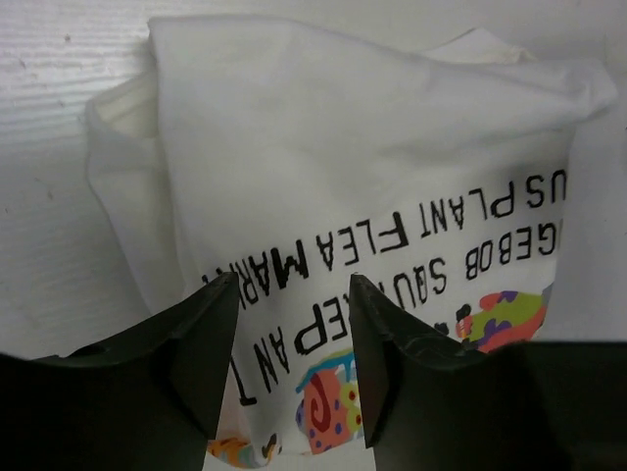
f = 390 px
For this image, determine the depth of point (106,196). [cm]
Around 18 centimeters.
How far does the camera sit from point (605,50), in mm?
319 millimeters.
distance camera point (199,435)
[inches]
Its depth is about 4 inches.
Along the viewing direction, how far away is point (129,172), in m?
I'd estimate 0.18 meters.
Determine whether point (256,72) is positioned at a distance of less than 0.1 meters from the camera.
no
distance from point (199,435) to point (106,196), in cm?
Roughly 13 centimeters in a straight line.
